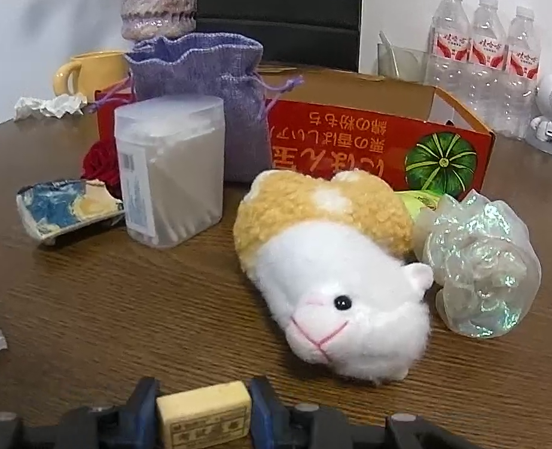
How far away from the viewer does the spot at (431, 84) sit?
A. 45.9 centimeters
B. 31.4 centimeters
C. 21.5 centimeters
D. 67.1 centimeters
D
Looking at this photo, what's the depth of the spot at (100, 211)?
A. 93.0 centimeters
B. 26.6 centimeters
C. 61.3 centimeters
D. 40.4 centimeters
B
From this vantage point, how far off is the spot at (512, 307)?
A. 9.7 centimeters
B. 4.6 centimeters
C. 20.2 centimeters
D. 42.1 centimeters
C
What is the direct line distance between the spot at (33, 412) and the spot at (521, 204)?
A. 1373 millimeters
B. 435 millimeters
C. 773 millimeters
B
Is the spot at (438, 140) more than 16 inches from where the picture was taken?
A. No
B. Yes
A
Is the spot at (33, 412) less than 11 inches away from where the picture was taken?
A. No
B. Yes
B
